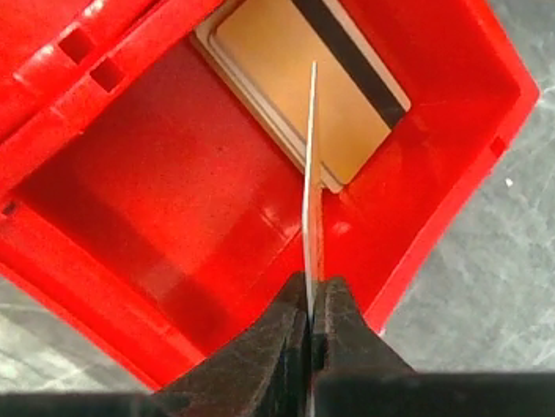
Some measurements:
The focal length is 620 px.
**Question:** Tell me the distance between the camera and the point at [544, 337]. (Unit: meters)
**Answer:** About 0.358 m.

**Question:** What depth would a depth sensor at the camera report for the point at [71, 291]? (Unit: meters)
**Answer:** I'd estimate 0.198 m.

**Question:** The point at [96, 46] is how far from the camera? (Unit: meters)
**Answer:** Around 0.159 m.

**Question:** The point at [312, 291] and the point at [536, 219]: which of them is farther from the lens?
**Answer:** Farther: the point at [536, 219]

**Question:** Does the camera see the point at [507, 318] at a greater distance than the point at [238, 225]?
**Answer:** Yes.

